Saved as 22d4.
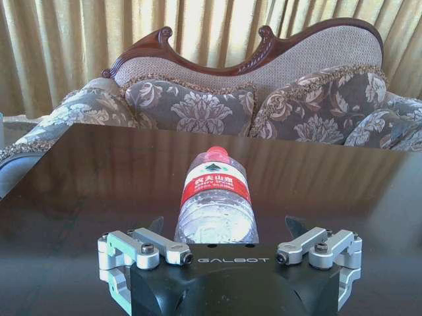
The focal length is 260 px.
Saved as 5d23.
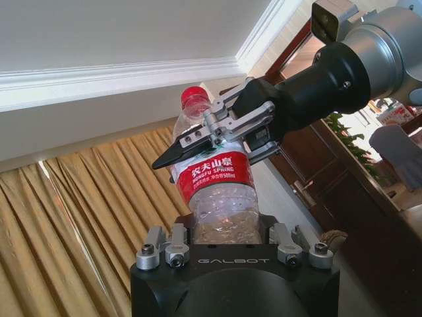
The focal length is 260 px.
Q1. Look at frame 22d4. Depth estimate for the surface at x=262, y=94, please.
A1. 5.0 feet, roughly.

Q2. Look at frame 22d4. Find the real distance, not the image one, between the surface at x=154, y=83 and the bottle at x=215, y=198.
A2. Around 3.9 feet, point to point.

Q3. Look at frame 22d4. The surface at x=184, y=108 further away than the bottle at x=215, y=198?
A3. Yes.

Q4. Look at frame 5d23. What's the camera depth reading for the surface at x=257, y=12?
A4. About 8.3 feet.

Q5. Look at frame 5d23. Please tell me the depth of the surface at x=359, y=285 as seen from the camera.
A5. It's roughly 6.5 feet from the lens.

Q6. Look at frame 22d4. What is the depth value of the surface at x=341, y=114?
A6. The depth is 4.7 feet.

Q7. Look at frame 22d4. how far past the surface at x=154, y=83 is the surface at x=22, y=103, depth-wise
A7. 2.4 feet.

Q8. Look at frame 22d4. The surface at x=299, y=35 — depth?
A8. Roughly 5.0 feet from the viewpoint.

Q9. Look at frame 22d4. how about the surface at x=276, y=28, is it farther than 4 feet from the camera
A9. Yes.

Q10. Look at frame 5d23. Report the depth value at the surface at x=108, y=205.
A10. That's 7.5 feet.

